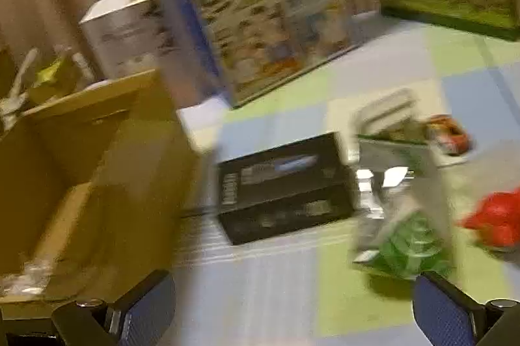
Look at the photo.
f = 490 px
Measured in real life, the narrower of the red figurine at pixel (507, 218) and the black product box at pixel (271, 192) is the red figurine.
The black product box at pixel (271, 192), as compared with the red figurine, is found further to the left in the image.
